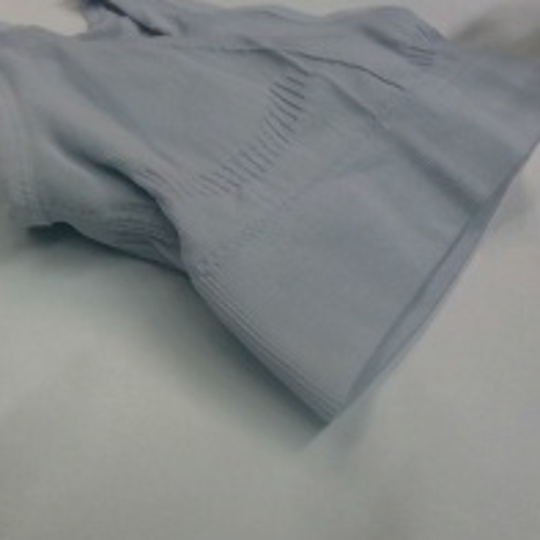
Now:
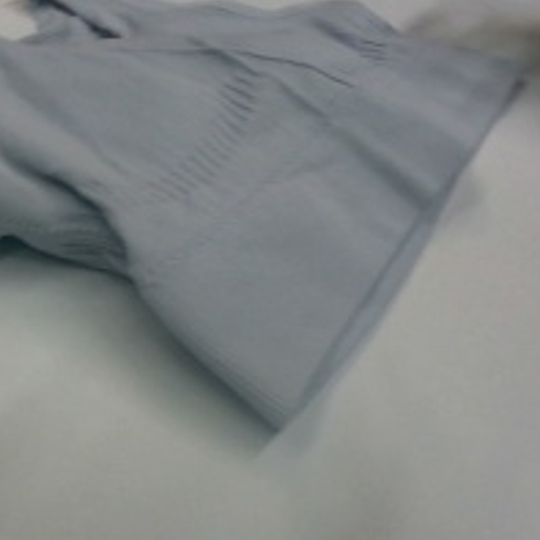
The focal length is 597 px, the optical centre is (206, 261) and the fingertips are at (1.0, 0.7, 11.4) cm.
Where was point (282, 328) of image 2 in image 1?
[332, 323]
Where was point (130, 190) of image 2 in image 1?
[183, 181]
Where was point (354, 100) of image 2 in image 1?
[406, 102]
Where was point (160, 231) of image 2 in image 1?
[212, 223]
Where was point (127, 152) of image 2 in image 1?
[180, 145]
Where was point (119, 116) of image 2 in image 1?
[172, 110]
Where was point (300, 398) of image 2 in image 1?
[349, 393]
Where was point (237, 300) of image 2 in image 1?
[287, 293]
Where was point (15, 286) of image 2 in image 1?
[64, 272]
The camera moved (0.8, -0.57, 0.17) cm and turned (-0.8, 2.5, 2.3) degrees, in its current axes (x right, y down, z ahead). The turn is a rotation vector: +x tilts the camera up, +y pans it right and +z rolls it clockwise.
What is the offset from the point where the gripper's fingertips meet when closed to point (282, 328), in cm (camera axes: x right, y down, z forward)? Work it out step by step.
In image 1: (332, 323)
Lens distortion: small
With the camera's turn undone = (332, 323) rotated by (0.8, -2.5, -2.3) degrees = (307, 310)
Disparity in x = 307 − 282 = 25 px
Pixels from centre = 307 − 206 = 101 px
Depth = (focal length × move right − pixels from centre × move ahead) / disparity = (597 × 0.8 − 101 × 0.17) / 25 = (477.6 − 17.17) / 25 = 460.43 / 25 = 18.4 cm
Right of the camera = (x − centre x) × depth / focal length = (282 − 206) × 18.4 / 597 = 2.3 cm
Down from the camera = (y − centre y) × depth / focal length = (328 − 261) × 18.4 / 597 = 2.1 cm
Offset = (right, down, depth) − fingertips = (2.3, 2.1, 18.4) − (1.0, 0.7, 11.4) = (1.3, 1.4, 7.0) cm
Between the fingers? no
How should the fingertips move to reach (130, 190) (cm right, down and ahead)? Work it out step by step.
In image 1: (183, 181)
Lens distortion: small
With the camera's turn undone = (183, 181) rotated by (0.8, -2.5, -2.3) degrees = (153, 174)
Disparity in x = 153 − 130 = 23 px
Pixels from centre = 153 − 206 = -53 px
Depth = (focal length × move right − pixels from centre × move ahead) / disparity = (597 × 0.8 − (-53) × 0.17) / 23 = (477.6 − (-9.01)) / 23 = 486.61 / 23 = 21.2 cm
Right of the camera = (x − centre x) × depth / focal length = (130 − 206) × 21.2 / 597 = -2.7 cm
Down from the camera = (y − centre y) × depth / focal length = (190 − 261) × 21.2 / 597 = -2.5 cm
Offset = (right, down, depth) − fingertips = (-2.7, -2.5, 21.2) − (1.0, 0.7, 11.4) = (-3.7, -3.2, 9.8) cm
Between the fingers? no
